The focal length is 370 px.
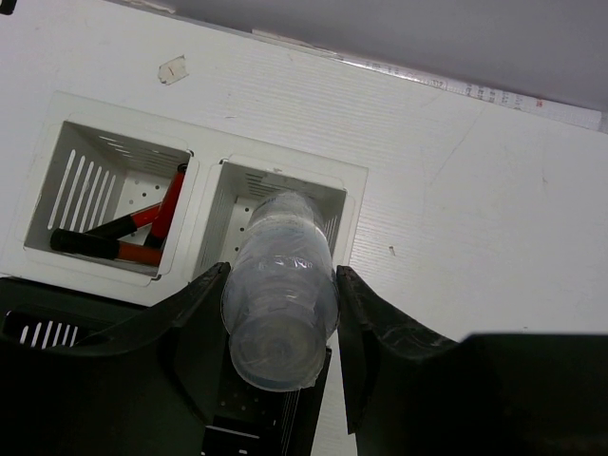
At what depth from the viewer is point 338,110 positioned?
36.2cm

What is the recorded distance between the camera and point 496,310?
355mm

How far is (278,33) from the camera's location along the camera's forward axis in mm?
381

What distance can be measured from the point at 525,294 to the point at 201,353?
1.176 ft

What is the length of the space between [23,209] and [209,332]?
161 mm

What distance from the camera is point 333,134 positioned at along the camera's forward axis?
359mm

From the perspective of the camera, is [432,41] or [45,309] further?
[432,41]

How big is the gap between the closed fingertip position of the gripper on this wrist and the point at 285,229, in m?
0.019

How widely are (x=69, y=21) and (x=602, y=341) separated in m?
0.450

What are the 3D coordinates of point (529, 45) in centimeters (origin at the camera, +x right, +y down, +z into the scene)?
(19.9, -15.9, 31.5)

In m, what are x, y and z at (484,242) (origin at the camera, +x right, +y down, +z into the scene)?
(0.182, 0.011, 0.360)

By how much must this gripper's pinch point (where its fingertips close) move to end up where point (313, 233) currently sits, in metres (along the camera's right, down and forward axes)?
(0.013, -0.016, 0.015)

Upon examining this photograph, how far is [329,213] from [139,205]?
0.553 feet

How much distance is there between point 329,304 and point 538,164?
0.347 m

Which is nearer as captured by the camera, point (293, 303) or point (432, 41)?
point (293, 303)

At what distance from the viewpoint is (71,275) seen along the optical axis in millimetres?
203

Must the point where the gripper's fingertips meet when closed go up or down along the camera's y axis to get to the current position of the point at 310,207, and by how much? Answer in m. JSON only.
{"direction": "up", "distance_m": 0.030}

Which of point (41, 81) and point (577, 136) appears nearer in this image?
point (41, 81)

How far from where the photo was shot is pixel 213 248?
248 millimetres

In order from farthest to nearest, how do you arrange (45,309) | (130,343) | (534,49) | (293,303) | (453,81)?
(453,81) > (534,49) > (45,309) > (293,303) > (130,343)

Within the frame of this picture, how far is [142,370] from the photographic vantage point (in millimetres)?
65

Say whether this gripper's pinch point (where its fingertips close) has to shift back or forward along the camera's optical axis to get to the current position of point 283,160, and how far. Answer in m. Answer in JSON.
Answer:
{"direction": "forward", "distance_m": 0.068}

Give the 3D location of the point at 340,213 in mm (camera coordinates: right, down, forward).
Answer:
(26, -11, 221)

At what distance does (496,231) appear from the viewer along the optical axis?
14.27 inches

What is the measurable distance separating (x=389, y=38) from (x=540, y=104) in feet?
0.577

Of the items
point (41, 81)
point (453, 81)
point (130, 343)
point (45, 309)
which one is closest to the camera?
point (130, 343)

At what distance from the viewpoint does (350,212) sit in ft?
0.715
